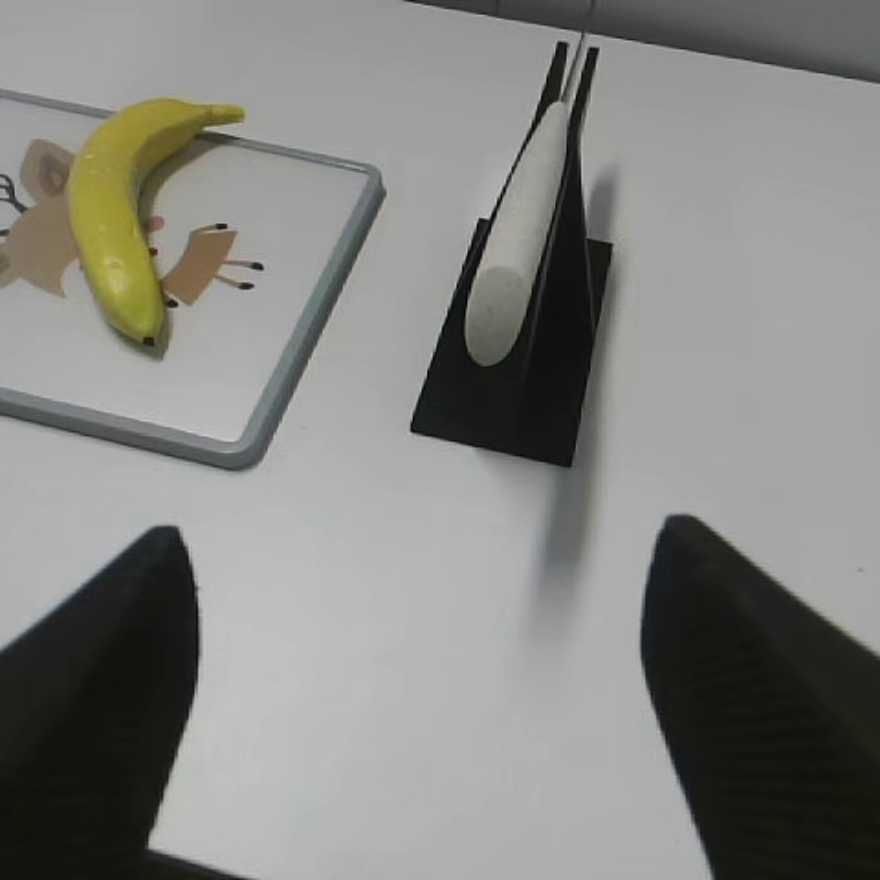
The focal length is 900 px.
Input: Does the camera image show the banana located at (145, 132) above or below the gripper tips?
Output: In the camera image, the banana located at (145, 132) is above the gripper tips.
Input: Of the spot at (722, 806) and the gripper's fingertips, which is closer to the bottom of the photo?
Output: The spot at (722, 806) is nearer the bottom of the photo than the gripper's fingertips.
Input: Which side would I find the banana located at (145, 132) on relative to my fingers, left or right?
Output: left
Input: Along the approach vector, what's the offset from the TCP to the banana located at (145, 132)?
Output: 41.7 centimeters or so.
